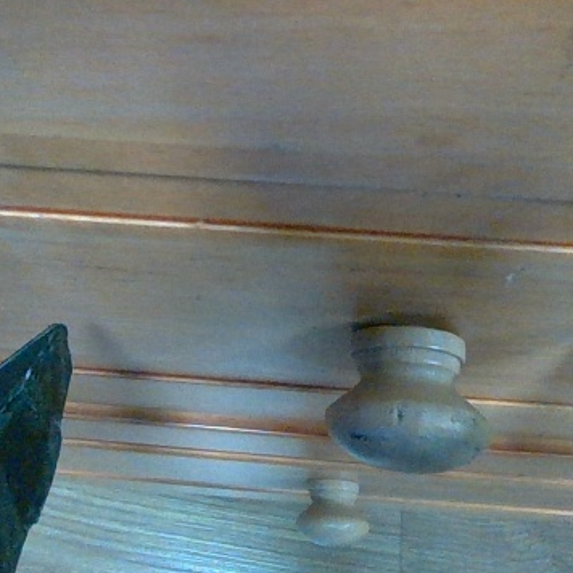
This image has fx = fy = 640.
left-right and up-down from the gripper axis to the round knob @ [404, 399] - 12 mm right, 2 mm down
